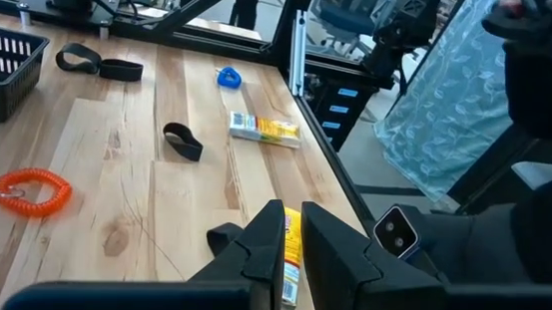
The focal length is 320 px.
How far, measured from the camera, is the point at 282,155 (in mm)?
418

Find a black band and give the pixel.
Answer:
(183, 141)

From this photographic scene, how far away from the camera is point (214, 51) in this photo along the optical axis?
595mm

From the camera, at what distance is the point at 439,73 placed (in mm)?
1914

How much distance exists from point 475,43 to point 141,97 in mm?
1900

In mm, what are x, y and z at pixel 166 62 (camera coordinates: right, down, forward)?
(-177, -149, 517)

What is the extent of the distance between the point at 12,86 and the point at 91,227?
0.162 m

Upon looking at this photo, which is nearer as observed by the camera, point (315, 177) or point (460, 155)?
point (315, 177)

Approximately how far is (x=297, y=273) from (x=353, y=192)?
166 millimetres

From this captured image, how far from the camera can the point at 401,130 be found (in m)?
2.186

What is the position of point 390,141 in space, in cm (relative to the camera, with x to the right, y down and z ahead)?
(79.5, -9.6, 228.2)

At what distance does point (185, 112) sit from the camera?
42.4 centimetres

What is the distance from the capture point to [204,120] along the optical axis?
0.423 metres

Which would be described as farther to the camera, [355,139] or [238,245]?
[355,139]

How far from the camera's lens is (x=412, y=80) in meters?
2.223

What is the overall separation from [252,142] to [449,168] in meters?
1.911

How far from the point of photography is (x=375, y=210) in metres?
1.774

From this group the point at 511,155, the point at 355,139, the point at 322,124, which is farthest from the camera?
the point at 355,139
